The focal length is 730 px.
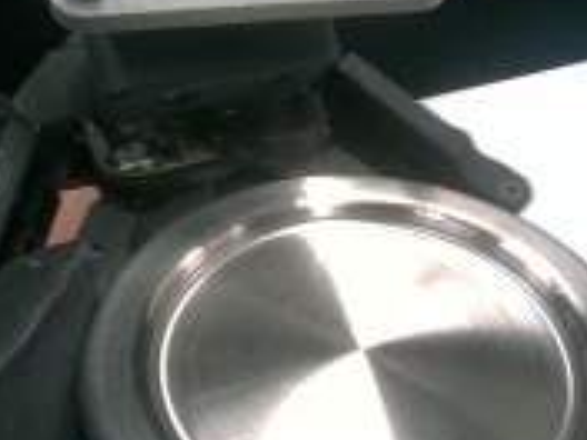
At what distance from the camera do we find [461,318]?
0.09 meters

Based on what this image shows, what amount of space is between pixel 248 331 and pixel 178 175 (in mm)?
70

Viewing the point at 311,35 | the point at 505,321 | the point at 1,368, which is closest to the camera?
the point at 1,368

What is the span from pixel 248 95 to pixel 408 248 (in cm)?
6.1

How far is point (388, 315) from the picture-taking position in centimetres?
8.9

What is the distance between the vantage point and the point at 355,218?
0.326ft

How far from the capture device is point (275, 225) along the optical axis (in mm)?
97

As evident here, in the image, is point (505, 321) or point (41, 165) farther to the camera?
point (41, 165)

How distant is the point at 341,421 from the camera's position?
80 millimetres

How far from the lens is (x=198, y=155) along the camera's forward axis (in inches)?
5.91

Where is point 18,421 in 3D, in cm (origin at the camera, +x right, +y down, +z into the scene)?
(-2.7, 2.0, 7.1)

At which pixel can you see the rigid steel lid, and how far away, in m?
[361, 371], 0.084 m

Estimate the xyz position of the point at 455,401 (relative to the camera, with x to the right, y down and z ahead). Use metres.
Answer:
(0.018, 0.021, 0.082)

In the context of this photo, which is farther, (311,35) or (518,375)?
(311,35)

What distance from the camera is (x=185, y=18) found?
107mm

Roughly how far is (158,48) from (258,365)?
2.55 inches

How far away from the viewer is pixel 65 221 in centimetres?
16.8

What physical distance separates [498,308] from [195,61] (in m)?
0.07
